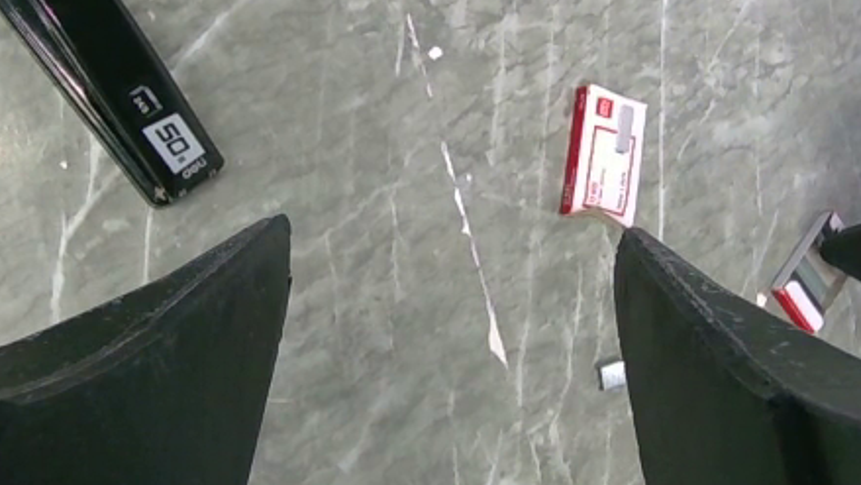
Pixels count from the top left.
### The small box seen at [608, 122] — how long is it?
6.2 cm.

